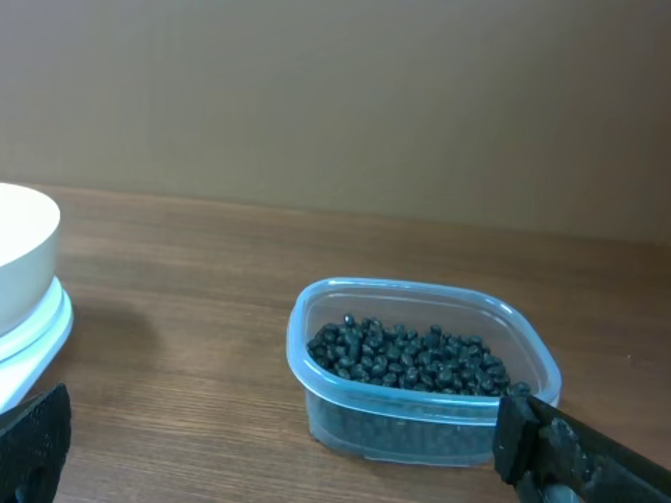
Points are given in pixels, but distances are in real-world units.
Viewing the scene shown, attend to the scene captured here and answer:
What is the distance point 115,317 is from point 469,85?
1.557 ft

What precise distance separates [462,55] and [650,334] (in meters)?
0.358

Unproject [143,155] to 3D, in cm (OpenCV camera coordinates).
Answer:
(-26.1, -13.0, 59.2)

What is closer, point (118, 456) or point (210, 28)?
point (118, 456)

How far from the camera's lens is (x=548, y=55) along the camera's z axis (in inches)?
21.72

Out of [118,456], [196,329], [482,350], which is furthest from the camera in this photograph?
[196,329]

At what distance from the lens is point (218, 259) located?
1.570 feet

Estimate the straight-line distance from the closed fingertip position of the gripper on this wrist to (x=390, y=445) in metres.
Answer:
0.201

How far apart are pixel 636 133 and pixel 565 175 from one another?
0.091 metres

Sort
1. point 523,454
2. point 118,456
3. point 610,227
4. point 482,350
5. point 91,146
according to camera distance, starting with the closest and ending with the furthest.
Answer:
point 523,454
point 118,456
point 482,350
point 91,146
point 610,227

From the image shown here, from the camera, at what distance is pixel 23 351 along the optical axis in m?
0.291

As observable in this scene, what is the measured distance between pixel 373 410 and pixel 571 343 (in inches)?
10.80

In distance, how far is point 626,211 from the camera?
2.133 feet

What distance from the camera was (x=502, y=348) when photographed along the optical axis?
1.084ft

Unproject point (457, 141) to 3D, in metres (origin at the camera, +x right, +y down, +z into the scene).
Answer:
(0.154, -0.140, 0.597)

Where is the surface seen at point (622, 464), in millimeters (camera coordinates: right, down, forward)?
(41, 31, 69)

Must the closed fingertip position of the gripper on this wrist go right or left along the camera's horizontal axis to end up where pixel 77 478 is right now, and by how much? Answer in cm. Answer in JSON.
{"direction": "left", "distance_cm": 14.0}

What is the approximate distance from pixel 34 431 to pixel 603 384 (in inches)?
16.68

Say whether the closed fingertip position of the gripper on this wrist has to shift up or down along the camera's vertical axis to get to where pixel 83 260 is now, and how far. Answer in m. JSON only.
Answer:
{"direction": "up", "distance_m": 0.025}

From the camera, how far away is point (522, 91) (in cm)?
56.9

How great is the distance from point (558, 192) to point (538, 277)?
6.20 inches

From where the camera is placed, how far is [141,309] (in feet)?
1.270

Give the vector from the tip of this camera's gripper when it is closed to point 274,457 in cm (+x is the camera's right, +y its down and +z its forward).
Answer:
(-2.9, 9.5, 18.8)

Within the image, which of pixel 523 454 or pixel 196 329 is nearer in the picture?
pixel 523 454

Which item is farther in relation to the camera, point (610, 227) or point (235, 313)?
point (610, 227)

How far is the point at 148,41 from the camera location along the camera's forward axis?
1.724 feet

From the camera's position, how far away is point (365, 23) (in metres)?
0.527
